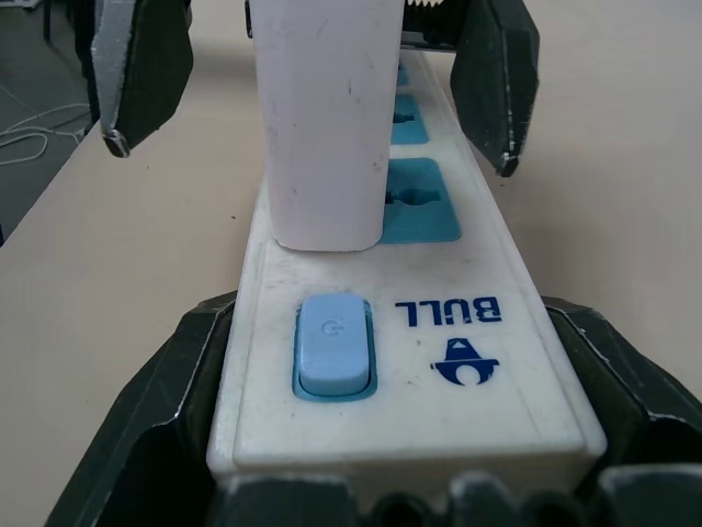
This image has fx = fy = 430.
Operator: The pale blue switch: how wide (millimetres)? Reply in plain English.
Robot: 11 millimeters wide.
